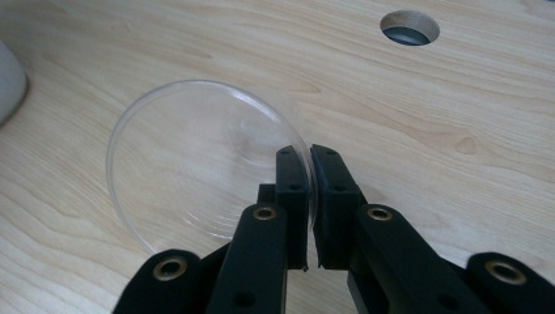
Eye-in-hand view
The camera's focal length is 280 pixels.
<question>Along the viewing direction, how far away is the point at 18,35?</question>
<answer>Roughly 0.270 meters from the viewpoint.</answer>
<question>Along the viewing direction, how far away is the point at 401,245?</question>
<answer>Roughly 0.061 meters from the viewpoint.</answer>
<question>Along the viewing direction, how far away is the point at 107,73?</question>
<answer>Roughly 0.237 meters from the viewpoint.</answer>
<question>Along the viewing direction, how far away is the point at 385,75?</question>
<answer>Roughly 0.222 meters from the viewpoint.</answer>
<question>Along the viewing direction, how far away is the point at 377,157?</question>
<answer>Roughly 0.185 meters from the viewpoint.</answer>
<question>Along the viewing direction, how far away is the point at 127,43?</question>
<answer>Roughly 0.257 meters from the viewpoint.</answer>
